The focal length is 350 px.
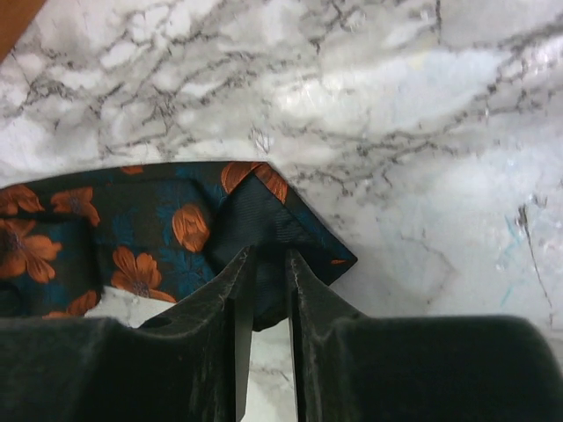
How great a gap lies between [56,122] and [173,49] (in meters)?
0.094

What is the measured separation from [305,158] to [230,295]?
0.211ft

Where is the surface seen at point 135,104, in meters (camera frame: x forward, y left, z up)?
(0.166, 0.072, 0.053)

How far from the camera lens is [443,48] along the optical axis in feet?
0.360

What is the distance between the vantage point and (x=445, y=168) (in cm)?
11.9

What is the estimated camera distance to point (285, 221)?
0.475 feet

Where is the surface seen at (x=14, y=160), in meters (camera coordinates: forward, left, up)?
(0.219, 0.173, 0.034)

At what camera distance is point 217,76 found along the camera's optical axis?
0.475 ft

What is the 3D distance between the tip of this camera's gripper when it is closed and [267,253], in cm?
0.4

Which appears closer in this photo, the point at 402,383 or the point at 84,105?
the point at 402,383

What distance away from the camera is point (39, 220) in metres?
0.187

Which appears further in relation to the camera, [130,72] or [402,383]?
[130,72]

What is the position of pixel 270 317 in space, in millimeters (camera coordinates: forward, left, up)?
(162, 7, -49)

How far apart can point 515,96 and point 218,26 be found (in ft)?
0.365

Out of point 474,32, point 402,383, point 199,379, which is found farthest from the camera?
point 474,32

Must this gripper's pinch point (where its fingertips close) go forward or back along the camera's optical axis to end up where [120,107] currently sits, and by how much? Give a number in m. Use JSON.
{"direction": "forward", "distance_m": 0.022}

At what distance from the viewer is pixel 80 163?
0.194 m

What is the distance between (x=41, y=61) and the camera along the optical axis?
0.609ft

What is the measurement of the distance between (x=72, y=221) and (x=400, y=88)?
175 millimetres

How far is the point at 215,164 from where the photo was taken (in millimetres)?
154

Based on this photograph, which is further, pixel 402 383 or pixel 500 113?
pixel 500 113

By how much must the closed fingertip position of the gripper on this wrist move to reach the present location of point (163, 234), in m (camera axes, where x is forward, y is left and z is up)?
(0.019, 0.053, 0.009)

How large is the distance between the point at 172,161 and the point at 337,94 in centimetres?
8.5

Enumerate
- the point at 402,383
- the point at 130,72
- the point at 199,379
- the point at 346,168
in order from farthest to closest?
the point at 130,72 → the point at 346,168 → the point at 199,379 → the point at 402,383

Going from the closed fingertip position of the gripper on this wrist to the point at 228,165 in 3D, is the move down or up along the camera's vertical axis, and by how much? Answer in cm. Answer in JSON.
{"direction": "up", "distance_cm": 4.0}

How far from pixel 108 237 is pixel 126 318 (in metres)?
0.059

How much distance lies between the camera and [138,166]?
175mm
